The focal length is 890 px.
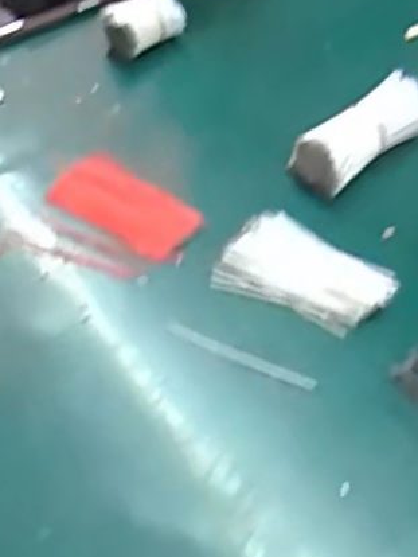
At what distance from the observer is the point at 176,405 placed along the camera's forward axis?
1.459 ft

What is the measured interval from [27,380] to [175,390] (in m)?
0.074

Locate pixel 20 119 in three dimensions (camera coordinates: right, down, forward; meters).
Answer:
(-0.121, -0.102, 0.558)

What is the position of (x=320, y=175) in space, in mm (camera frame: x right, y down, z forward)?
(66, -61, 527)

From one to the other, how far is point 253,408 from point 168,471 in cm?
5.6

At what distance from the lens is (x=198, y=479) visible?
42.5cm

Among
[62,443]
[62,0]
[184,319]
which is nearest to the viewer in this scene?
[62,443]

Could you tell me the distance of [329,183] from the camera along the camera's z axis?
0.526 m

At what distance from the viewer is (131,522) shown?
0.410m

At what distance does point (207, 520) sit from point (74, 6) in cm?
37.6

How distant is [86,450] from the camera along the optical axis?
1.394 feet

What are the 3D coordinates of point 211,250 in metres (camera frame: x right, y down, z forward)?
(0.001, -0.016, 0.503)

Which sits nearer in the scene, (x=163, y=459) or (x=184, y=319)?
(x=163, y=459)

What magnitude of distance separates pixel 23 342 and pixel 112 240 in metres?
0.083

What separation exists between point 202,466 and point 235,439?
2.3cm

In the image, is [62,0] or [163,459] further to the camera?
[62,0]

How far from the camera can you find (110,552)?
403 mm

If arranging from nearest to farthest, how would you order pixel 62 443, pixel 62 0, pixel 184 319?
pixel 62 443, pixel 184 319, pixel 62 0

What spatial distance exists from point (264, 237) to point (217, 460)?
5.40 inches

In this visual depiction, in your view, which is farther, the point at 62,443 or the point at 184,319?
the point at 184,319

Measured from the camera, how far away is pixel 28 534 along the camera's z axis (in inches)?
15.91

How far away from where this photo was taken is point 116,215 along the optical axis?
0.512m

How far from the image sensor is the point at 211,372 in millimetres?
460
